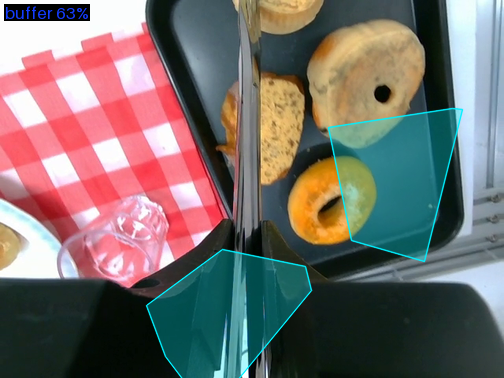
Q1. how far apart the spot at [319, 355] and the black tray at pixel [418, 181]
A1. About 35.5 centimeters apart.

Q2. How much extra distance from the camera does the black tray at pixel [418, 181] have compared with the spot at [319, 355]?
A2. It's 31.1 centimeters farther away.

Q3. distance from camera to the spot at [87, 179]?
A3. It's about 32.1 centimeters away.

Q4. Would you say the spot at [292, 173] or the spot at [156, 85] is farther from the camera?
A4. The spot at [292, 173] is further away.

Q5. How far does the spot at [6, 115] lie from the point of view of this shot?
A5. Roughly 29.1 centimeters from the viewpoint.

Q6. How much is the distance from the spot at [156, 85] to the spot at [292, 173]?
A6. 15.9 centimeters or so.

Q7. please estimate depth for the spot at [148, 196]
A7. It's roughly 33.4 centimeters from the lens.

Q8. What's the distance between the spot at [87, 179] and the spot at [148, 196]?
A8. The distance is about 6.3 centimeters.

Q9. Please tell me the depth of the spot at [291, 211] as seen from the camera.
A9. Its depth is about 31.6 centimeters.

